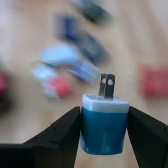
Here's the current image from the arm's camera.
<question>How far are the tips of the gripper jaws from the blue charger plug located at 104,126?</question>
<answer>0.02 m</answer>
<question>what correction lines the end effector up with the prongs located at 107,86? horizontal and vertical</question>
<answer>Right by 0.00 m; up by 0.02 m</answer>
